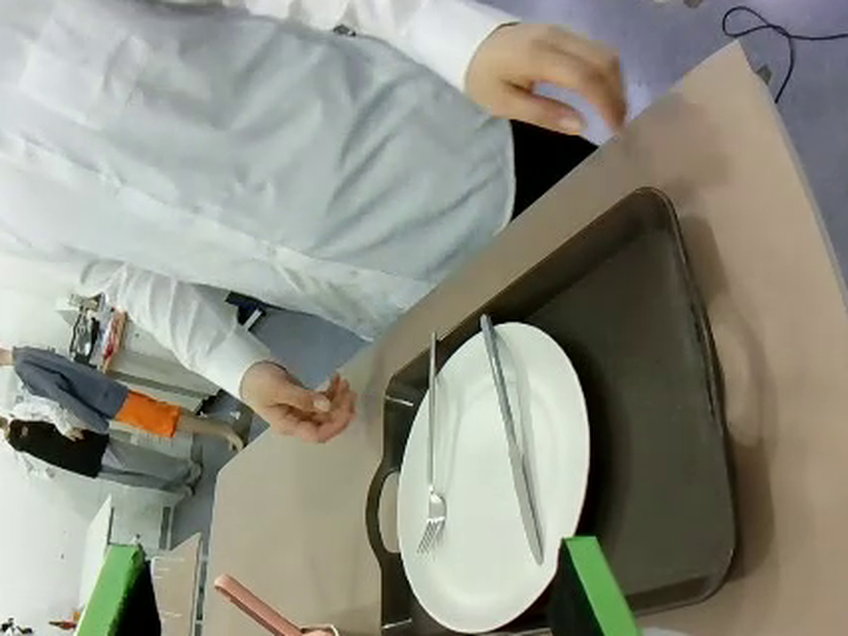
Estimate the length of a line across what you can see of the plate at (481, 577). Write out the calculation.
Physical size ≈ 25.4 cm
Opposite edges: (462, 632), (524, 324)
Apparent size = √((524 - 462)² + (632 - 324)²) = 314 px
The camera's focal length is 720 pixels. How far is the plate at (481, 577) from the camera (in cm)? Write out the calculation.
Depth = focal length · physical size / apparent size = 720 · 25.4 / 314 = 58.2 cm
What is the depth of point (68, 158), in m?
0.646
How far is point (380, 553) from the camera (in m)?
0.713
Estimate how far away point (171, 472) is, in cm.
584.0
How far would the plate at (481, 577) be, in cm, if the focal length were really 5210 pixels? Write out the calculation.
Depth = focal length · physical size / apparent size = 5210 · 25.4 / 314 = 421.4 cm
